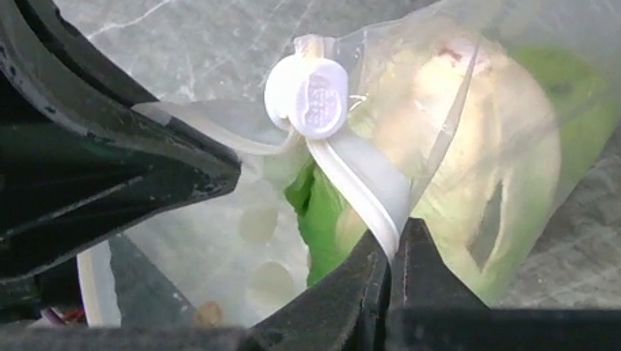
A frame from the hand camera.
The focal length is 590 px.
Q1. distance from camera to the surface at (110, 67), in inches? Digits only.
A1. 7.3

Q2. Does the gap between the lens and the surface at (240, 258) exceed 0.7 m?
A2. No.

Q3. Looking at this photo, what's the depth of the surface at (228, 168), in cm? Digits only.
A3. 21.7

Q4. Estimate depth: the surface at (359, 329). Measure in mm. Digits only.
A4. 79

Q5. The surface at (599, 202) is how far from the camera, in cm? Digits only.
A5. 38.3

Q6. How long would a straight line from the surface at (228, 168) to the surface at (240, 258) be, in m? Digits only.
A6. 0.277

